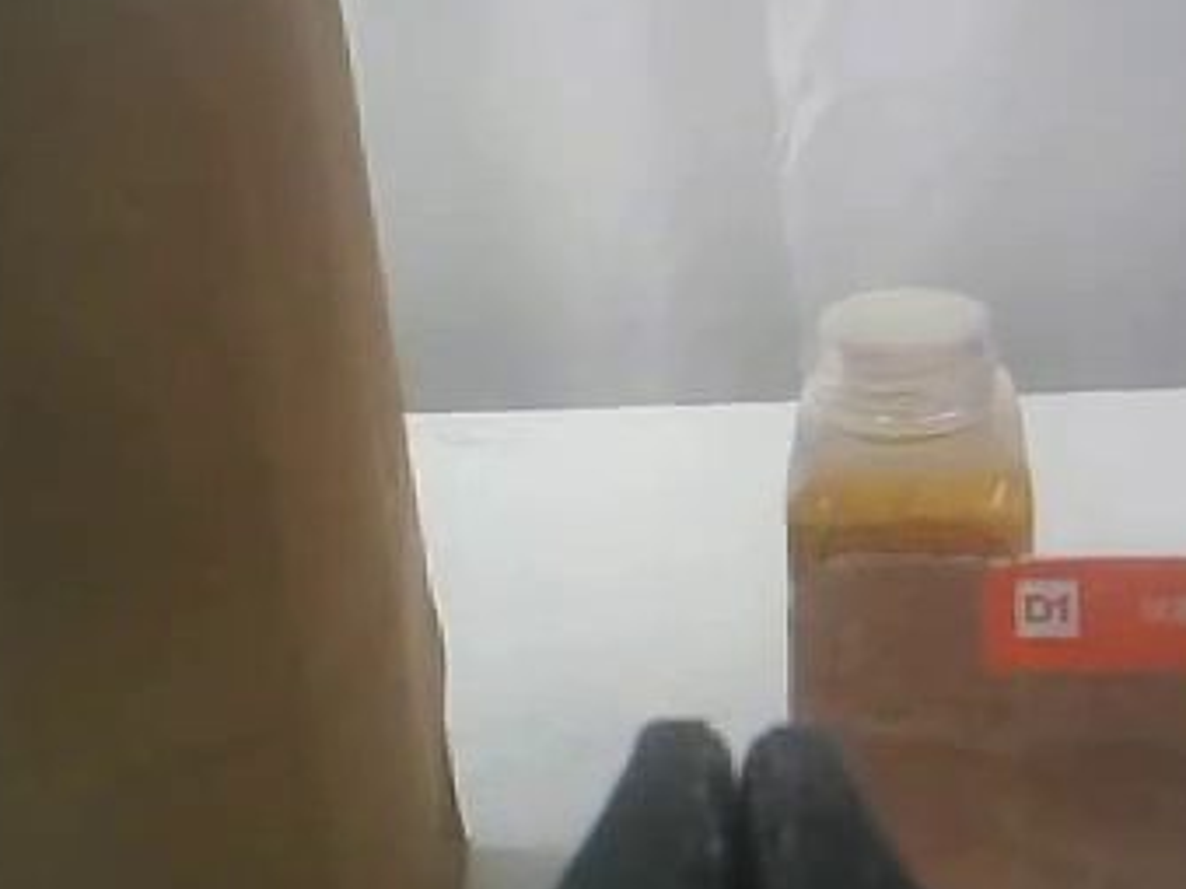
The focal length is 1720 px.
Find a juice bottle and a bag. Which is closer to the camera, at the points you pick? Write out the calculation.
Juice bottle: at (907, 435), depth ≈ 36.8 cm
Bag: at (36, 817), depth ≈ 27.2 cm
Depths: 27.2 < 36.8
Answer: bag
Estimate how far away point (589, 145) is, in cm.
79.7
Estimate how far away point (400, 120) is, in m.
0.80
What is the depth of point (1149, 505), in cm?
65.4
